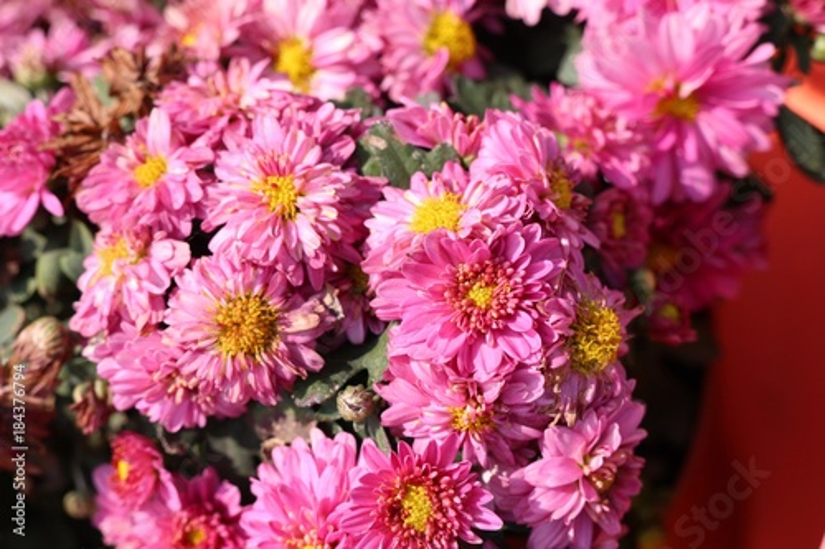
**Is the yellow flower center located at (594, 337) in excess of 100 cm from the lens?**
No

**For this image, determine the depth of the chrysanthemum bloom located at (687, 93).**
46.7 cm

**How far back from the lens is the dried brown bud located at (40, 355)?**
45.6 cm

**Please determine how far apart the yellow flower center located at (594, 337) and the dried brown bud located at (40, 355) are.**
18.1 cm

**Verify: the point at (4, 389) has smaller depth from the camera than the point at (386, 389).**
No

